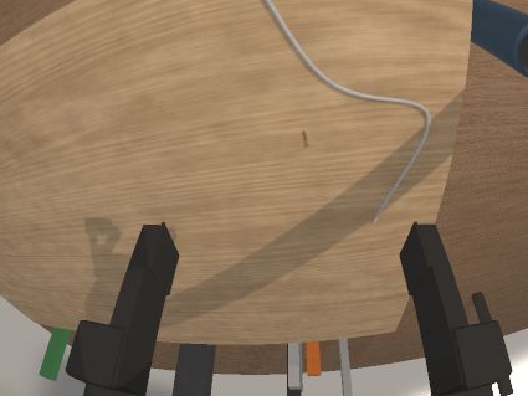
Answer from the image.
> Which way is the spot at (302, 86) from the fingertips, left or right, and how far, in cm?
1.9 centimetres to the right or so.
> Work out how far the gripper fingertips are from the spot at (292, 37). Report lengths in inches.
Estimated at 11.3 inches.
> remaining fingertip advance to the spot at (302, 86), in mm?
291 millimetres along the approach axis.
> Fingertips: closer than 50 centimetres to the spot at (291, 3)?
yes
